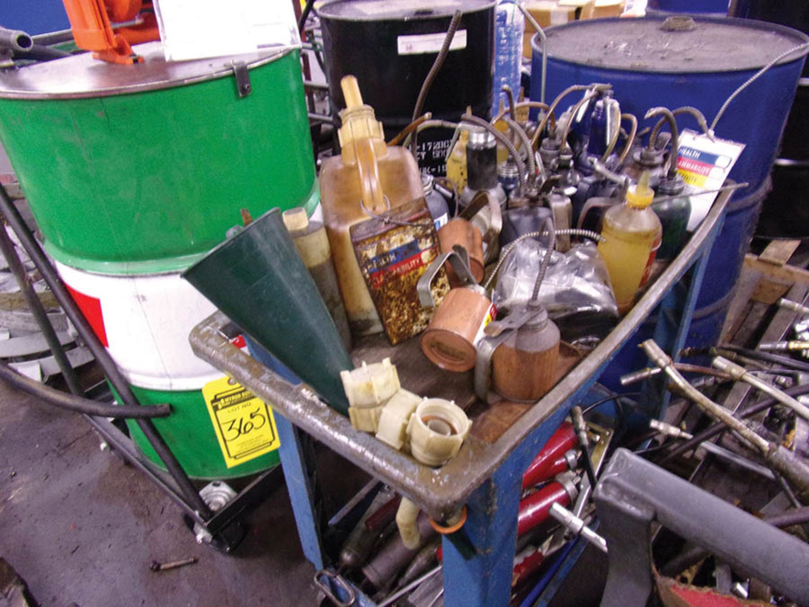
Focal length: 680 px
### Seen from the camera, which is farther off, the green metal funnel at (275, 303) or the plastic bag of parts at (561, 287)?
plastic bag of parts

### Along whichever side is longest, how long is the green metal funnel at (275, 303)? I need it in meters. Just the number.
0.263

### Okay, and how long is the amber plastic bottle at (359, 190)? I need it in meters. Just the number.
0.384

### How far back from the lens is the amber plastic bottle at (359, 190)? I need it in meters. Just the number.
1.020

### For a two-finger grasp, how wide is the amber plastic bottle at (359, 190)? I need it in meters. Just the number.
0.150

